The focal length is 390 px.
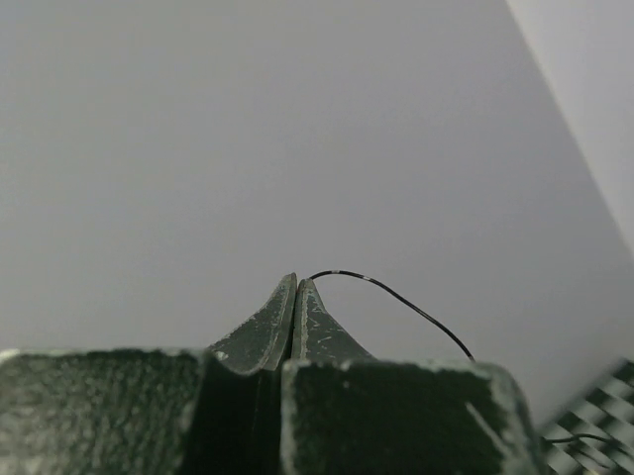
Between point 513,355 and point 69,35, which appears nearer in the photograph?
point 69,35

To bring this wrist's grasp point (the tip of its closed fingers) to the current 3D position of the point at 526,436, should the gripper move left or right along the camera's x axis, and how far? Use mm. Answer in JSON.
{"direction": "right", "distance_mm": 23}

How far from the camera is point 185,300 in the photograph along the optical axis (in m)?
0.567

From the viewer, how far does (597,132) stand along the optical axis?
2.253 feet

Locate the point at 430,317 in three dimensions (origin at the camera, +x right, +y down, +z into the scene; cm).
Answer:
(19.6, 13.2, 66.1)

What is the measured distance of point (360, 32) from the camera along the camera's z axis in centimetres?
61.7

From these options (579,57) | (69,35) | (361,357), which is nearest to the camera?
(361,357)

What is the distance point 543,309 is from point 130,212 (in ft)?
2.367

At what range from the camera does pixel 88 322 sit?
1.757ft

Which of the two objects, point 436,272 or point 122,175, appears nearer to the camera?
point 122,175

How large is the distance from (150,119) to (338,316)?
0.407 meters

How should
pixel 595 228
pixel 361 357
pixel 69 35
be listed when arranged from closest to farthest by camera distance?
pixel 361 357 → pixel 69 35 → pixel 595 228

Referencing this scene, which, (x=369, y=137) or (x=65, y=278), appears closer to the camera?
(x=65, y=278)

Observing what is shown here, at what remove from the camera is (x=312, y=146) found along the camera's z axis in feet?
1.983

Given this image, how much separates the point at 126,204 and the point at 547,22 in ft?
2.447

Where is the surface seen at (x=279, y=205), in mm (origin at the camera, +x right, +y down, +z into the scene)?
(-55, -53, 595)

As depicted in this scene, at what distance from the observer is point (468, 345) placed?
0.676 metres

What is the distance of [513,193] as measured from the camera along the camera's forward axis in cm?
69.4

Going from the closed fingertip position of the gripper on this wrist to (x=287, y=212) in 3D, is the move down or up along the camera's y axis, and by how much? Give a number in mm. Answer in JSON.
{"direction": "up", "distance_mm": 60}

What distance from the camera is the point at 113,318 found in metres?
0.545

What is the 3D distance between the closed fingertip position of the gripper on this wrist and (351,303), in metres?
0.490

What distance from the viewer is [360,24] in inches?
24.27

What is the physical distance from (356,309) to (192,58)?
0.452 metres

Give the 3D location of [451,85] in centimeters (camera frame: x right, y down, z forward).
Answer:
(23.2, -26.4, 65.9)

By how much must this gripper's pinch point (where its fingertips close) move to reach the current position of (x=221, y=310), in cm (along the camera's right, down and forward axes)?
(-13.5, 8.7, 43.0)

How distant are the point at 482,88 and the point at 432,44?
11.9 cm

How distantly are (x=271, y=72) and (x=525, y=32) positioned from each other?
477 millimetres
